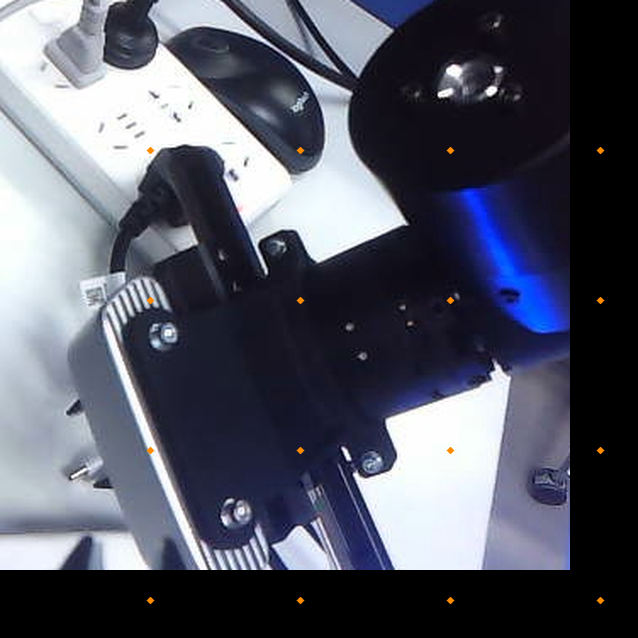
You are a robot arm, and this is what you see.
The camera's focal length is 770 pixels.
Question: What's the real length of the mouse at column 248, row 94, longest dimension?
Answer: 3.9 inches

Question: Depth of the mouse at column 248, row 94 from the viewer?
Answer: 16.6 inches

